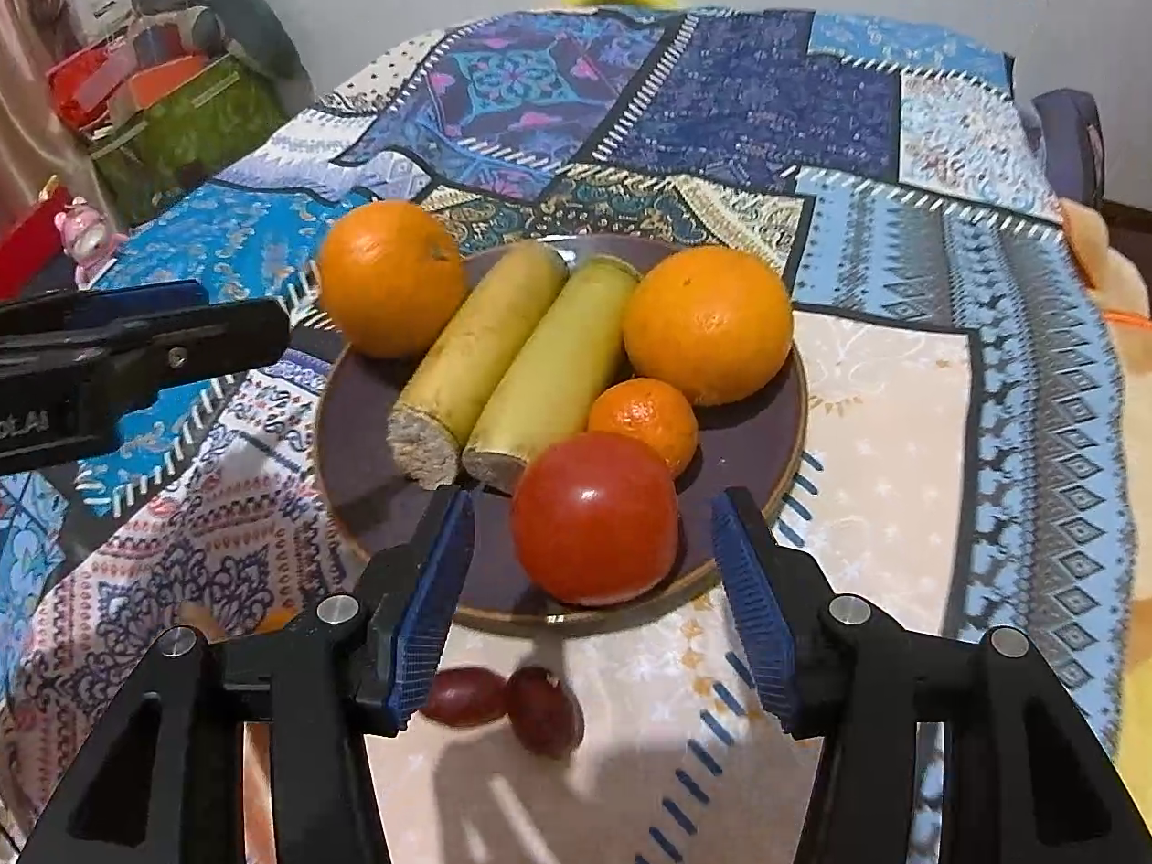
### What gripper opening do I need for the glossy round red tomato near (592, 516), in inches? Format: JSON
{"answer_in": 1.7}

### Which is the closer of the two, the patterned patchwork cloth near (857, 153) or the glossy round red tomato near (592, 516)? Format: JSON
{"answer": "glossy round red tomato"}

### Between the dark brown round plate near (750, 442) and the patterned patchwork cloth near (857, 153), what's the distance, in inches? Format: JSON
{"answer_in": 9.9}

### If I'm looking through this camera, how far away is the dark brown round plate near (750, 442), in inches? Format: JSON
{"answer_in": 7.7}

